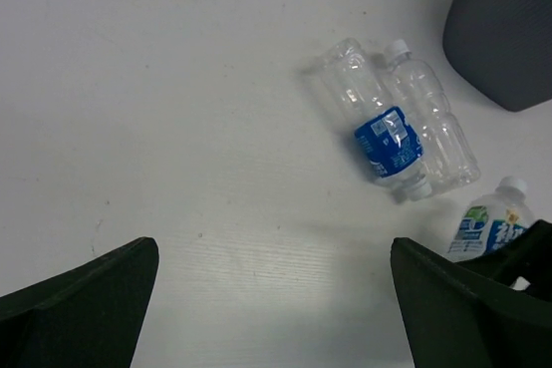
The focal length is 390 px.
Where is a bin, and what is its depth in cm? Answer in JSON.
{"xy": [535, 28], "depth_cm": 49.1}
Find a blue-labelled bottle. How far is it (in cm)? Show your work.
Position in the image: (387, 147)
Edge pixels: (335, 45), (421, 199)
Size in the image = √((421 - 335)² + (199 - 45)²) = 176 px
True size ≈ 20.8 cm
Depth = focal length · true size / size in the image = 390 · 20.8 / 176 = 46.1 cm
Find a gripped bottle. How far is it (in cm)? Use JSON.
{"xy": [483, 228], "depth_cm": 39.9}
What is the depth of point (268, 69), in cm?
46.3
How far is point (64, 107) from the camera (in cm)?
36.5
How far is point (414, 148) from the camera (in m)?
0.46
